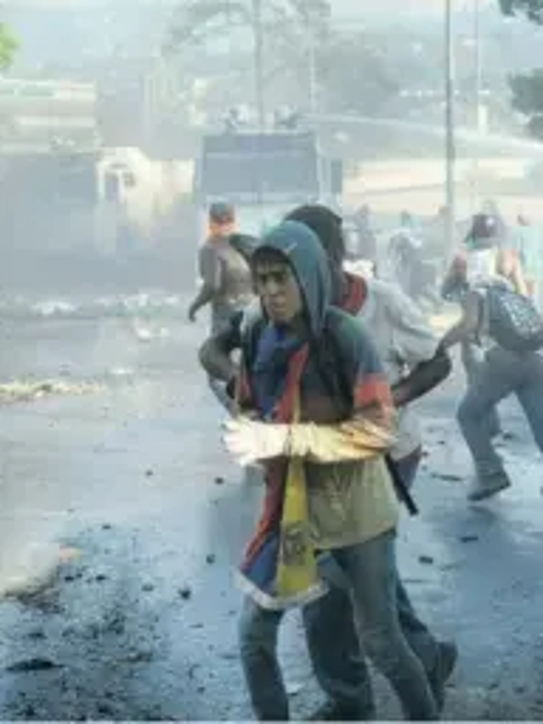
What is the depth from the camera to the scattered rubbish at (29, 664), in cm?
673.0
